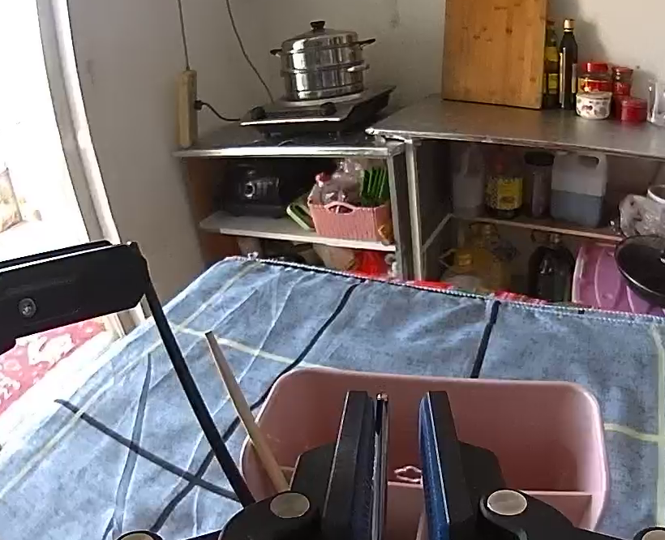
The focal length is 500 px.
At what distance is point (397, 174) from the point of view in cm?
118.7

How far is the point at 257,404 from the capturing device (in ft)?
1.38

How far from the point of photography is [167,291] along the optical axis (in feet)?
5.08

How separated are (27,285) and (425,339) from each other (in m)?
0.39

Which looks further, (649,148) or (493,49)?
(493,49)

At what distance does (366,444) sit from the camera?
99 millimetres

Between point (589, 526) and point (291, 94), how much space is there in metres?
1.36

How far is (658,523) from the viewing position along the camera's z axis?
0.24 metres

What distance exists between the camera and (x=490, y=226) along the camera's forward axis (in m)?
1.49

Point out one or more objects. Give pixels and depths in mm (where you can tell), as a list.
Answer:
- pink utensil basket [526, 412]: 212 mm
- pale wooden chopstick [242, 412]: 206 mm
- thin dark utensil [382, 485]
- black chopstick [194, 396]

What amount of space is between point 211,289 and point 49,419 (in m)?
0.26

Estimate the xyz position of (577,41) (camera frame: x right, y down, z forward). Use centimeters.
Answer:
(68.5, -66.7, 120.2)

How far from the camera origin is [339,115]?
3.944ft

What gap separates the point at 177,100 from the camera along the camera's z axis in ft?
4.62

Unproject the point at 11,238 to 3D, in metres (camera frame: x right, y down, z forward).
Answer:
(-2.439, -0.246, 3.206)

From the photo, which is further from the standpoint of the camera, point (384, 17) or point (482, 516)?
point (384, 17)

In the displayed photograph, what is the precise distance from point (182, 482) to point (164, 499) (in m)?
0.02

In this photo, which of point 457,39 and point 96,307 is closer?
point 96,307
